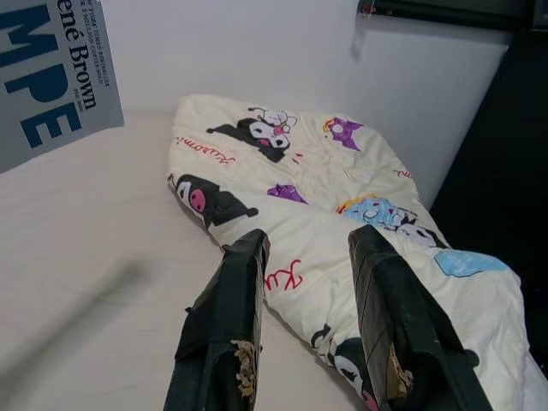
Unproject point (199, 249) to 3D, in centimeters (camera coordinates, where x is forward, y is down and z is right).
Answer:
(60.5, 8.2, -12.6)

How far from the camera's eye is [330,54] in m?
1.02

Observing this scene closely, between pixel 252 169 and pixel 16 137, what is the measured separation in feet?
1.75

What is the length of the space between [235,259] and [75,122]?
269mm

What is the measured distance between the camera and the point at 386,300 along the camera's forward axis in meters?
0.07

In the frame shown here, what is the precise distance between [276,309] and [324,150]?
50.4cm

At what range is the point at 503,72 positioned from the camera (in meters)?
1.11

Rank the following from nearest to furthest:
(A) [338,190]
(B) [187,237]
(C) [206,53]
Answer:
(B) [187,237] < (A) [338,190] < (C) [206,53]

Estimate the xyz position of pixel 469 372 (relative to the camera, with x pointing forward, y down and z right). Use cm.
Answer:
(6.2, 3.0, 3.5)

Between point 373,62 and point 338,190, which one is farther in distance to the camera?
point 373,62

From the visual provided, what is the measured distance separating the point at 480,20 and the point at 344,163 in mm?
626

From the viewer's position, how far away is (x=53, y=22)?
0.788 feet

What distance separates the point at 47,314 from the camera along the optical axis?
46.2 cm

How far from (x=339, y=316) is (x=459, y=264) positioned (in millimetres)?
183

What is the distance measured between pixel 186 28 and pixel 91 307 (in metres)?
0.74

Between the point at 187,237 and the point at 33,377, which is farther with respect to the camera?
the point at 187,237

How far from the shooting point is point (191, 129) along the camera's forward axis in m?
0.87

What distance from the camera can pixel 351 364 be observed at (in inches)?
15.71

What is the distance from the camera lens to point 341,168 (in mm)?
856

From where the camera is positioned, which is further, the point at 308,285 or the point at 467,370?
the point at 308,285

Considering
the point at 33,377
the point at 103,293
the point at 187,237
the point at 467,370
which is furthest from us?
the point at 187,237

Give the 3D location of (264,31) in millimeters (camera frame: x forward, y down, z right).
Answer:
(949, -466, -23)

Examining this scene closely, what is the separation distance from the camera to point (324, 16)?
0.95 metres
